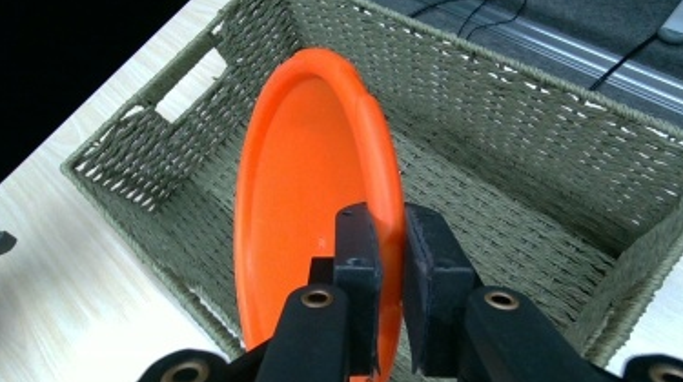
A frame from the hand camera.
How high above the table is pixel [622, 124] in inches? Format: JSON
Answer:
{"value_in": 4.3}
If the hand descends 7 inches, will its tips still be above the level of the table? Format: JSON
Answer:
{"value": true}
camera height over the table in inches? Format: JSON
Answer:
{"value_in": 13.6}
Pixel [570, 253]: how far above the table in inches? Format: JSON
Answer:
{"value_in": 0.0}
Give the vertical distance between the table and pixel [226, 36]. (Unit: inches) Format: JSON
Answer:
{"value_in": 4.0}
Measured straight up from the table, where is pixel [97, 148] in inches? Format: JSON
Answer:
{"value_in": 4.4}
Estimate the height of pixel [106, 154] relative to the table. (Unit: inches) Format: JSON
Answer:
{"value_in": 4.1}
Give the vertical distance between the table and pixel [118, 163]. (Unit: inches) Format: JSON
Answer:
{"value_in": 3.4}
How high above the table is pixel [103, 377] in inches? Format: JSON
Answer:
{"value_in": 0.0}
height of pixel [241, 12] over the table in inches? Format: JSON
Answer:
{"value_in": 4.3}
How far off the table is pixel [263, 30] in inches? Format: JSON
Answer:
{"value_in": 3.1}
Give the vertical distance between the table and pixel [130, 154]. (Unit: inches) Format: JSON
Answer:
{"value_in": 3.4}
